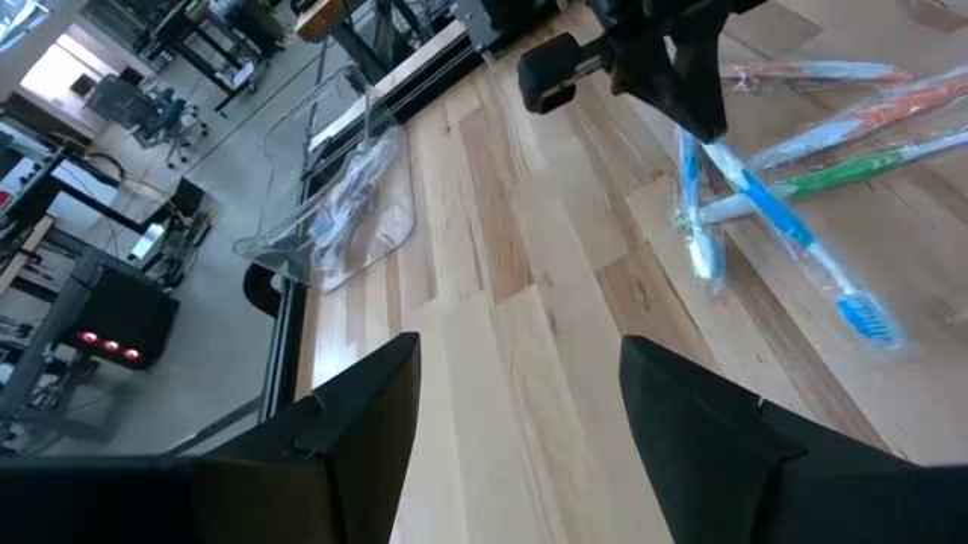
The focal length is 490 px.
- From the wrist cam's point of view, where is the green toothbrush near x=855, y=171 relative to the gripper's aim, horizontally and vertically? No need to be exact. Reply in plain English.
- You'd go 8 inches to the right and 1 inch up.
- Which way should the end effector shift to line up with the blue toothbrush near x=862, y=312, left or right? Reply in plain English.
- That's right.
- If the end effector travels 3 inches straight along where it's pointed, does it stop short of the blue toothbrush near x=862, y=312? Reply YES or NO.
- YES.
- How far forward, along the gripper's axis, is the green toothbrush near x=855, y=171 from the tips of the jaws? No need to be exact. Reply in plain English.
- Still 7 inches.
